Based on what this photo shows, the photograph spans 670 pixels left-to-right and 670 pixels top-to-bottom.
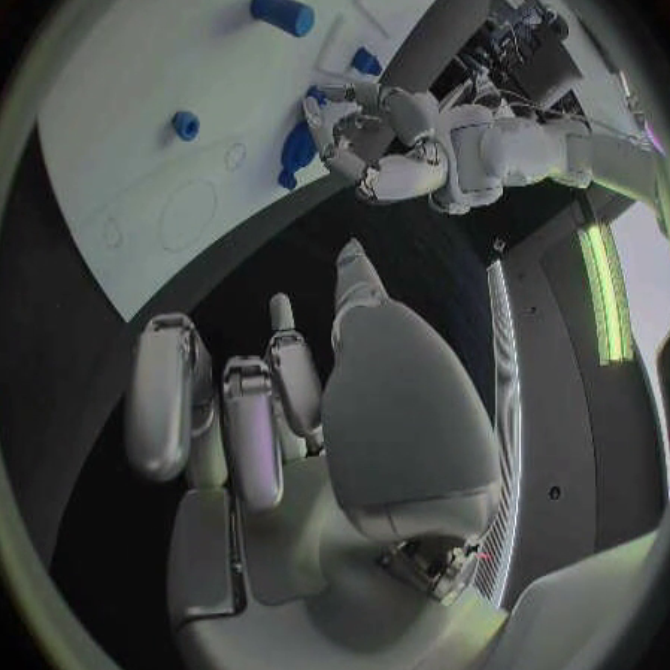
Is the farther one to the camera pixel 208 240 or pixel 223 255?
pixel 223 255

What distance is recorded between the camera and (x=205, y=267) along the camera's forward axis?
24.7 centimetres

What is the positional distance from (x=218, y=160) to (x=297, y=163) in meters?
0.116

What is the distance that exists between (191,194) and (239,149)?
0.180 feet

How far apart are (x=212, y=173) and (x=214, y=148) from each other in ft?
0.070

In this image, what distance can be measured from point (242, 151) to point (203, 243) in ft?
0.304

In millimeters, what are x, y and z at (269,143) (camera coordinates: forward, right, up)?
(170, -70, 163)

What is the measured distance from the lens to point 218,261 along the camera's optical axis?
270 millimetres

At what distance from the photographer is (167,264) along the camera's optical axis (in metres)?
0.154

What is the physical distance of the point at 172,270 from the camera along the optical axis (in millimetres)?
165

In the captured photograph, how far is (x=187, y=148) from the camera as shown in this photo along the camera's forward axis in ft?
0.320

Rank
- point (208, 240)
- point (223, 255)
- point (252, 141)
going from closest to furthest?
point (252, 141), point (208, 240), point (223, 255)

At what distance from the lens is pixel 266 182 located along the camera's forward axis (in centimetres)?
21.7

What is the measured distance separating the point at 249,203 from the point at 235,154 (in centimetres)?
7.7

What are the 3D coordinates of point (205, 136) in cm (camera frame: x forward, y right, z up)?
(10.4, -9.9, 12.0)

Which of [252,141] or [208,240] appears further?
[208,240]

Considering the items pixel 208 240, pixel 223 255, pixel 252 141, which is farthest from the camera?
pixel 223 255

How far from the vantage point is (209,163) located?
4.95 inches

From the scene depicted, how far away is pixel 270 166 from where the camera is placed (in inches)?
7.89

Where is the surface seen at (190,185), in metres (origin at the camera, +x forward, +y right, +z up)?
(0.124, -0.121, 0.100)

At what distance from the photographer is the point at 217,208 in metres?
0.173

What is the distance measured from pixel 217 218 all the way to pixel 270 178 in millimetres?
82
